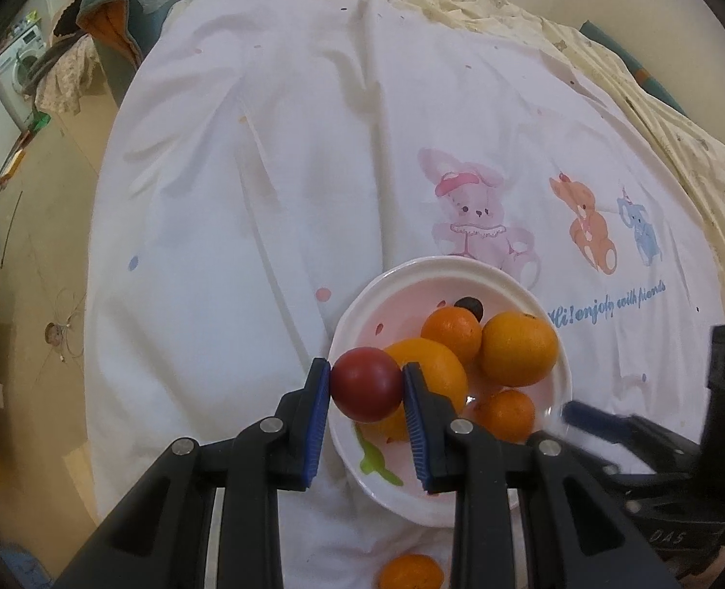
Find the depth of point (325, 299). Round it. 20 cm.
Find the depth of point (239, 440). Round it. 7 cm.
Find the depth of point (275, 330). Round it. 18 cm.
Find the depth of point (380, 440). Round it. 18 cm.
